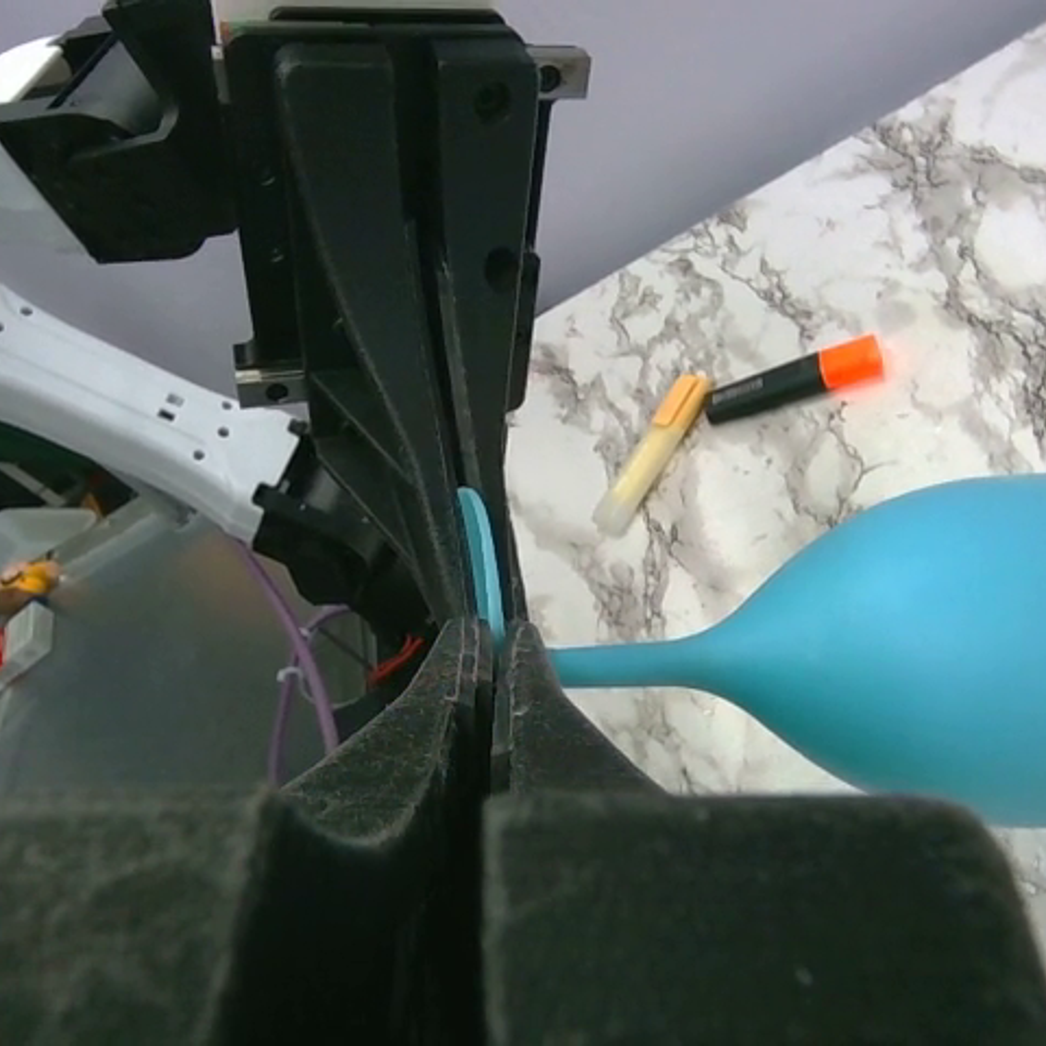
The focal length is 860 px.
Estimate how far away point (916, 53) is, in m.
0.645
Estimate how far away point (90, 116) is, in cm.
25.4
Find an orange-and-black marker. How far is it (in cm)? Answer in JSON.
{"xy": [857, 360], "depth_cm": 48.9}
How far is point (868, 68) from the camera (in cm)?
64.8
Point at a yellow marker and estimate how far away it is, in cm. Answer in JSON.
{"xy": [683, 404], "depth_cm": 54.1}
